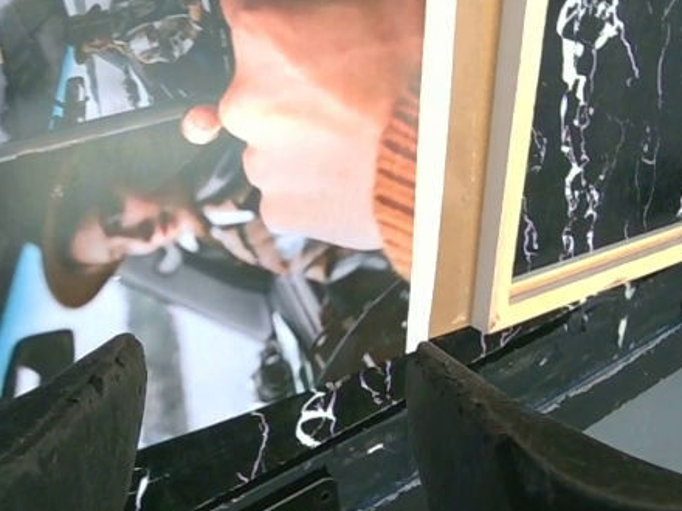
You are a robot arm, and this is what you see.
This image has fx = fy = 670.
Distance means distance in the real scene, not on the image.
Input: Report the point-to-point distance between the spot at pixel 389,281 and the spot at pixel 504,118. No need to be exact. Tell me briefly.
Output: Best guess: 0.11 m.
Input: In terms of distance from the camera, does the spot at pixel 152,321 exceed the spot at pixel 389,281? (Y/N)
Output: N
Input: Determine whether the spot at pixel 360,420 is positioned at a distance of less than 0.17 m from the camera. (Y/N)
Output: N
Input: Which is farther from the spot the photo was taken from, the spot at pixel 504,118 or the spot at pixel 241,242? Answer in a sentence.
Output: The spot at pixel 504,118 is the farther one.
